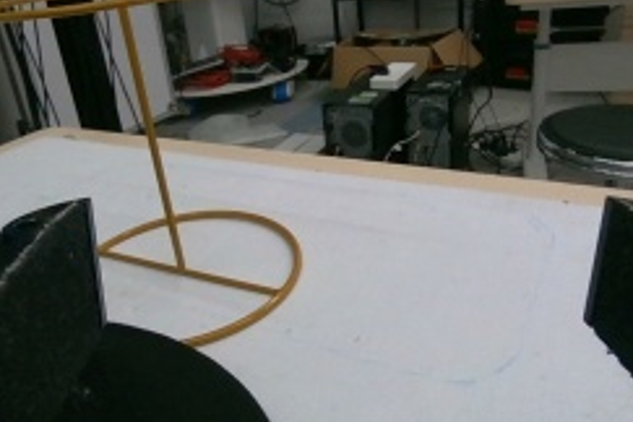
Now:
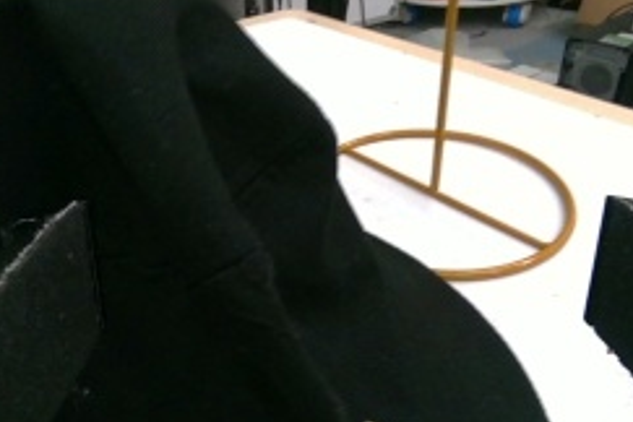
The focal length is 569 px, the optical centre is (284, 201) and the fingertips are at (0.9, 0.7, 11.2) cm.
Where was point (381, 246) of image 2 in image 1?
[128, 331]
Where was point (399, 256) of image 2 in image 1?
[146, 336]
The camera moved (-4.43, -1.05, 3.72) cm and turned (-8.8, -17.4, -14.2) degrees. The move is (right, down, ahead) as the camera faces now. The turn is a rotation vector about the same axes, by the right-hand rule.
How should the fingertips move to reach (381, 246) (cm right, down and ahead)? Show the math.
In image 1: (128, 331)
Lens distortion: small
With the camera's turn undone = (128, 331) rotated by (8.8, 17.4, 14.2) degrees = (290, 220)
Shift in x = 290 − 381 = -91 px
Pixels from centre = 290 − 284 = 6 px
Depth = (focal length × move right − pixels from centre × move ahead) / shift = (569 × (-4.43) − 6 × 3.72) / (-91) = (-2520.67 − 22.32) / (-91) = -2542.99 / (-91) = 27.9 cm
Right of the camera = (x − centre x) × depth / focal length = (381 − 284) × 27.9 / 569 = 4.8 cm
Down from the camera = (y − centre y) × depth / focal length = (246 − 201) × 27.9 / 569 = 2.2 cm
From the fingertips = (right, down, depth) − fingertips = (4.8, 2.2, 27.9) − (0.9, 0.7, 11.2) = (3.9, 1.5, 16.7) cm
Between the fingers? no
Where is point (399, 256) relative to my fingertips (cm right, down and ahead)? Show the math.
In image 1: (146, 336)
Lens distortion: small
With the camera's turn undone = (146, 336) rotated by (8.8, 17.4, 14.2) degrees = (304, 229)
Shift in x = 304 − 399 = -95 px
Pixels from centre = 304 − 284 = 20 px
Depth = (focal length × move right − pixels from centre × move ahead) / shift = (569 × (-4.43) − 20 × 3.72) / (-95) = (-2520.67 − 74.4) / (-95) = -2595.07 / (-95) = 27.3 cm
Right of the camera = (x − centre x) × depth / focal length = (399 − 284) × 27.3 / 569 = 5.5 cm
Down from the camera = (y − centre y) × depth / focal length = (256 − 201) × 27.3 / 569 = 2.6 cm
From the fingertips = (right, down, depth) − fingertips = (5.5, 2.6, 27.3) − (0.9, 0.7, 11.2) = (4.6, 1.9, 16.1) cm
Between the fingers? no
